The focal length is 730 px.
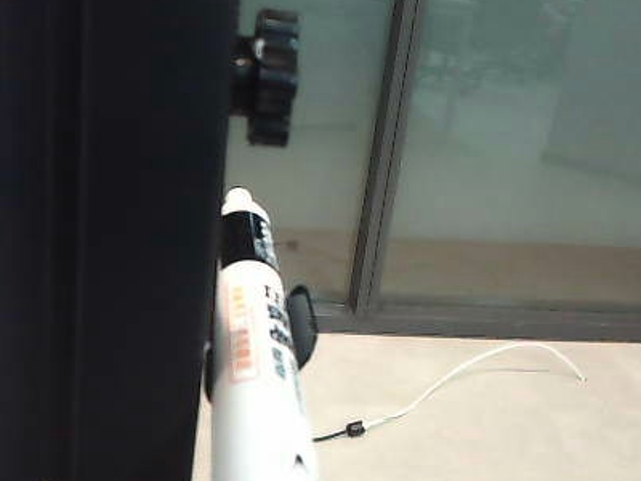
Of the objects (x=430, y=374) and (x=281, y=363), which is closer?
(x=281, y=363)

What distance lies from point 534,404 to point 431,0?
3.050 feet

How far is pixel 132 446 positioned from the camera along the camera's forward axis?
0.122 metres

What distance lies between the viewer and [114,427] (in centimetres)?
12.0

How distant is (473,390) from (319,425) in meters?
0.399

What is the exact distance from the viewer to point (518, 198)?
1.791m

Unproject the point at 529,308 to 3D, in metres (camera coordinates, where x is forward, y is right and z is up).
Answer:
(1.920, 0.547, -0.178)

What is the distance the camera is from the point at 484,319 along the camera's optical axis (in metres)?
1.865

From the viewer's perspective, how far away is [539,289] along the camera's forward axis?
1907 millimetres

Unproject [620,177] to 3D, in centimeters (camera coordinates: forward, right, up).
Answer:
(180.7, 74.2, 15.7)

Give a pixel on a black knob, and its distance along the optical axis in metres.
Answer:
(270, 77), 0.110 metres

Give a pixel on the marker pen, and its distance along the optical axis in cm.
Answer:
[262, 383], 11.3 cm

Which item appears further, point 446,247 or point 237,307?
point 446,247

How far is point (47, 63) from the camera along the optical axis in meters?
0.101

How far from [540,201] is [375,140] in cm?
45.5

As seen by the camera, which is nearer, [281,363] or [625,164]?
[281,363]

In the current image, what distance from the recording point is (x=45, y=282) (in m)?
0.114

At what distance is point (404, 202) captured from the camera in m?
1.753
